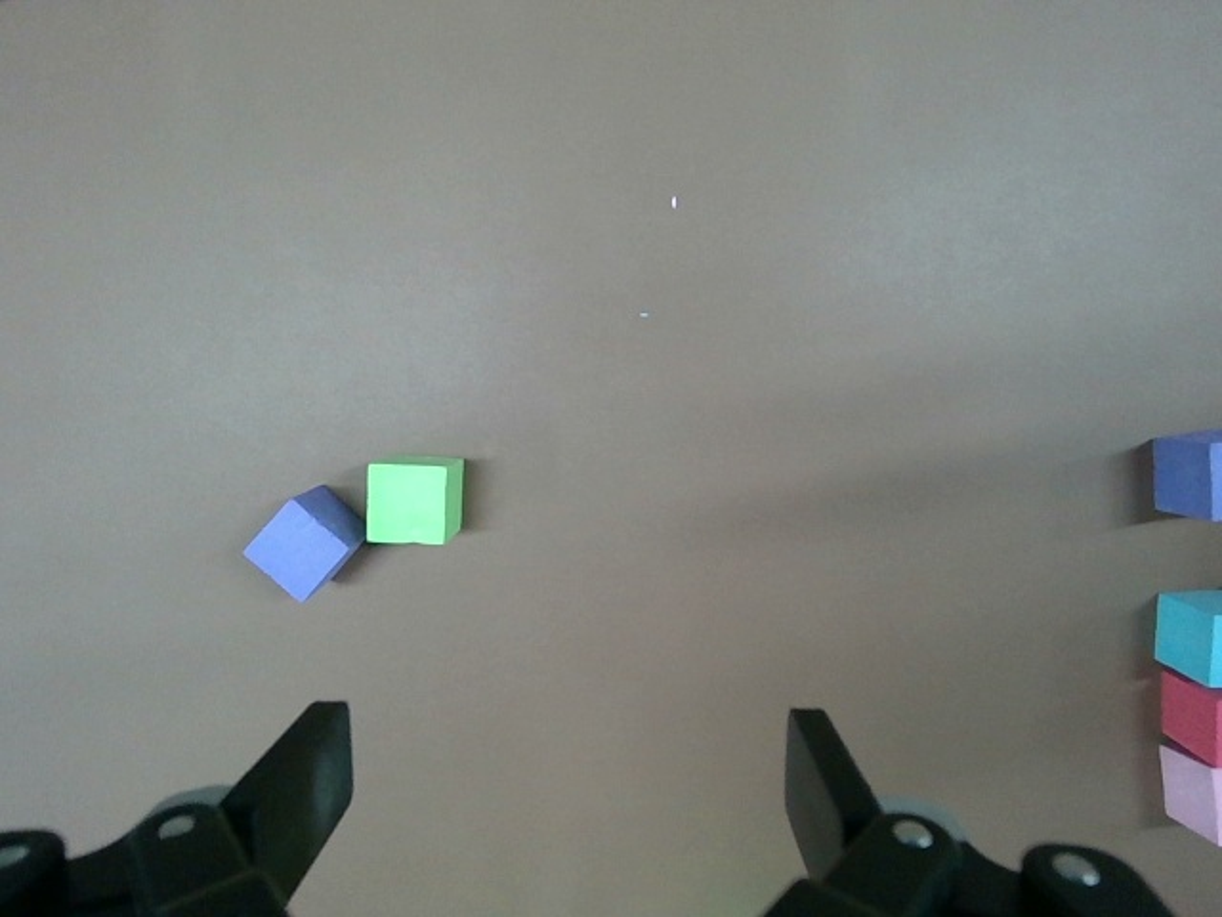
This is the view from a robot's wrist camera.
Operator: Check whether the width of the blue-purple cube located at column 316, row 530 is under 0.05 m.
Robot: no
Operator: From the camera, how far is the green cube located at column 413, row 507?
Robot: Roughly 0.561 m from the viewpoint.
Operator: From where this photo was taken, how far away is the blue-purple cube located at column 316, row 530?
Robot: It's roughly 0.563 m from the lens.
